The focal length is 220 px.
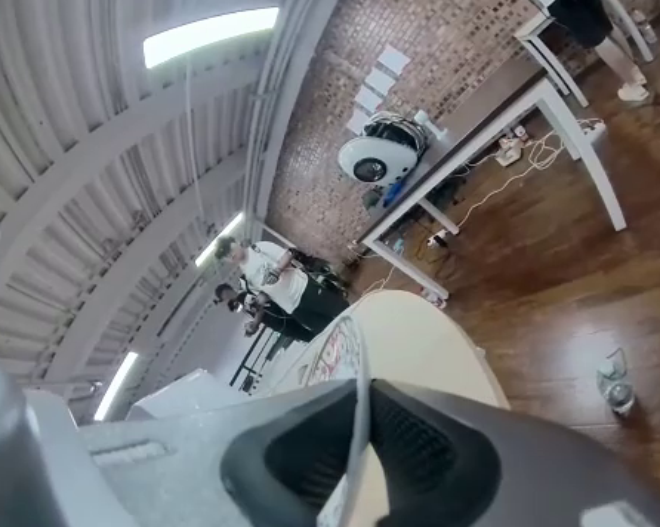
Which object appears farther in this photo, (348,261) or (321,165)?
(348,261)

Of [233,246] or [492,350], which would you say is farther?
[233,246]

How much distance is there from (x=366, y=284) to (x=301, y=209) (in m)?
1.92

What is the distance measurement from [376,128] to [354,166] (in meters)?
0.33

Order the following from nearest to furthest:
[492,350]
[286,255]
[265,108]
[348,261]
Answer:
[492,350], [286,255], [265,108], [348,261]

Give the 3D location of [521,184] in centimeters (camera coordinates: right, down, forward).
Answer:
(128.7, -56.9, 116.2)

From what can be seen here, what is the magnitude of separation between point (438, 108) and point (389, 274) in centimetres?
189.0

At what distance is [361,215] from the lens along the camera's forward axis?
3.51m

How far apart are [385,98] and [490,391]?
8.925ft

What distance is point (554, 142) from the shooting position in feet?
3.27

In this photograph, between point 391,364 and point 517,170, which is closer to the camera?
point 391,364

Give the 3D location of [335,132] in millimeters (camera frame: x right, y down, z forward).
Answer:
(29, -1672, 2664)

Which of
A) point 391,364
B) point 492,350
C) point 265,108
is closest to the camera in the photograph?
point 391,364

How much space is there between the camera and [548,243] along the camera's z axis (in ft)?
2.55

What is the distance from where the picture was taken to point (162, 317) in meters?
3.61

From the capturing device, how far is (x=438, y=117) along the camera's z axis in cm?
192.3

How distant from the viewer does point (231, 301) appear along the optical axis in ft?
7.82

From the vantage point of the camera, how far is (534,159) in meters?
1.13

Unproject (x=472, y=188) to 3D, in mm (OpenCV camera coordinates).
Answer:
(1311, -722, 1786)

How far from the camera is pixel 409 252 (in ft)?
7.56

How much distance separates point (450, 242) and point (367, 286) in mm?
1508

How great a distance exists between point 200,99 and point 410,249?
2526 millimetres

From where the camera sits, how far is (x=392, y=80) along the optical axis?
1881 mm
